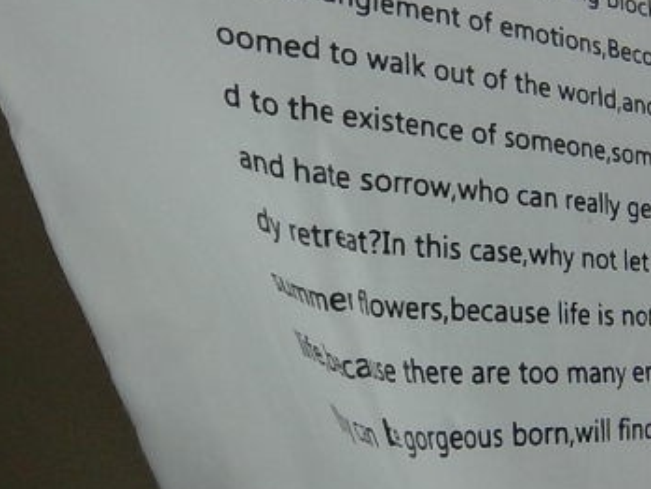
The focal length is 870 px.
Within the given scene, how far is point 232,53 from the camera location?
29.3 cm

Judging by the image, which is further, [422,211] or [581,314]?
[581,314]

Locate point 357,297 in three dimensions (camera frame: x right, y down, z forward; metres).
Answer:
(0.011, 0.018, 0.304)

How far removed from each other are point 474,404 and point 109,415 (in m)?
0.134

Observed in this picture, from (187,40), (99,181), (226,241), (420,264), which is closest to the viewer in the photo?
(99,181)

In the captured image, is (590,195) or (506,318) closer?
(506,318)

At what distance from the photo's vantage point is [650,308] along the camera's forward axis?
0.367 meters

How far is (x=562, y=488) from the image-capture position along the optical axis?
336 millimetres

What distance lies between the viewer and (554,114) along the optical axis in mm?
356

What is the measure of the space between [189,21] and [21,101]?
7.0 cm

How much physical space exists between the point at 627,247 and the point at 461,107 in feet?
0.314

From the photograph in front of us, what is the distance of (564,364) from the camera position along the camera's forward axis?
34.3cm

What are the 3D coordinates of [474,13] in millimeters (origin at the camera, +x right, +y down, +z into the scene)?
(59, -91, 342)

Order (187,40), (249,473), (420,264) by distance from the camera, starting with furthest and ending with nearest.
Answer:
(420,264) → (187,40) → (249,473)

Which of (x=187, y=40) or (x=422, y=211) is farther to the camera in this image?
(x=422, y=211)

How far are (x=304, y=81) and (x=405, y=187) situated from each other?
54 mm

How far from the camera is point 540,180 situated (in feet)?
1.143

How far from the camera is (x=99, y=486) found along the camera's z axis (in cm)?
25.9

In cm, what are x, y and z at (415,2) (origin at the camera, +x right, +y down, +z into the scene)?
(3.4, -9.2, 33.0)

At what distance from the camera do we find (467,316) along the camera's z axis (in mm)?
325

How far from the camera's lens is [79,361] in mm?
260

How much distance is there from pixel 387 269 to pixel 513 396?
71 millimetres

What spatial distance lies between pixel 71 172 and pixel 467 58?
170mm
